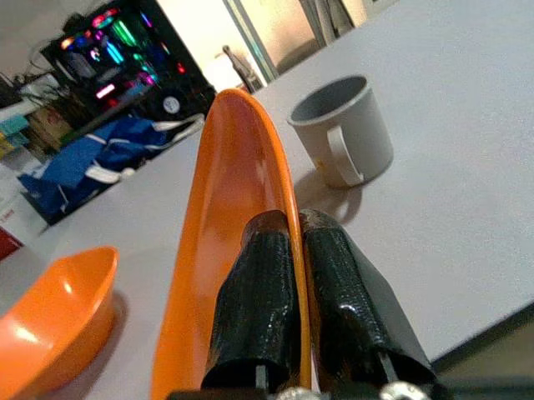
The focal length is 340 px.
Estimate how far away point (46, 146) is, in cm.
110.9
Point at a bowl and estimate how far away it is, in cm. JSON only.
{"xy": [54, 331], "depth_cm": 38.3}
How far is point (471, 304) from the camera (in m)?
0.19
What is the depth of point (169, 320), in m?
0.22
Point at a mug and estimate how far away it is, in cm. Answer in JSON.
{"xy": [338, 124], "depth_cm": 27.2}
